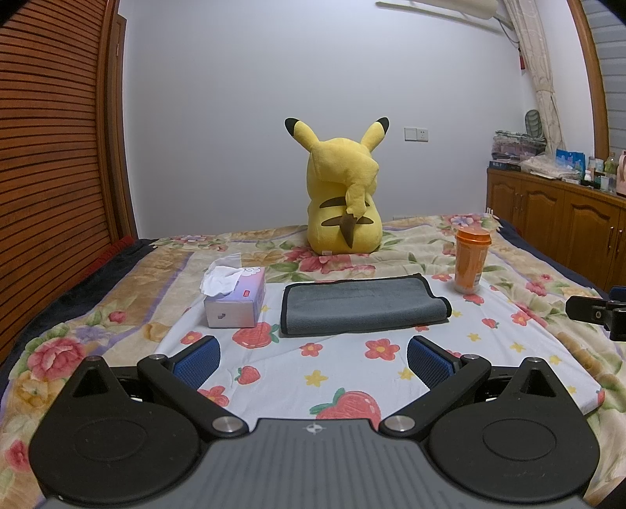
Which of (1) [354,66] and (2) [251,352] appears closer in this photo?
(2) [251,352]

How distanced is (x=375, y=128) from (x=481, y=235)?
57.4cm

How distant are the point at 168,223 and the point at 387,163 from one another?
1.54 metres

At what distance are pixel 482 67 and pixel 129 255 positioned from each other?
7.957 ft

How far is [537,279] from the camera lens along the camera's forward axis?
654 millimetres

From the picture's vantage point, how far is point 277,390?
0.35 metres

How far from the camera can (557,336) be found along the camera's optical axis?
39.6cm

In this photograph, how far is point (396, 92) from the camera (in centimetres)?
158.7

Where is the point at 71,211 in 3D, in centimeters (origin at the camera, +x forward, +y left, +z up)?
(59.5, 69.6, 16.9)

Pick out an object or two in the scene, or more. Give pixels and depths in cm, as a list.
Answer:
- white flowered sheet [344,368]: 39.3 cm
- grey towel [362,304]: 53.7 cm
- bed [117,298]: 58.1 cm
- orange cup [472,260]: 54.7 cm
- tissue box [235,300]: 48.2 cm
- yellow plush [342,208]: 83.9 cm

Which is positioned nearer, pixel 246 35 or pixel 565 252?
pixel 565 252

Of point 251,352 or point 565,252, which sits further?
point 565,252

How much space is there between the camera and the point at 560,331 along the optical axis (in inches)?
16.27

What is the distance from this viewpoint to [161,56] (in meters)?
1.35

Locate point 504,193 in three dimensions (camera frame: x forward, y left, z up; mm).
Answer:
(1643, -1287, 531)

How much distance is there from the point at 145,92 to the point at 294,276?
1779 millimetres

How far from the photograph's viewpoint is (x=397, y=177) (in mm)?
1818

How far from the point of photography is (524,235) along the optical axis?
4.894 ft
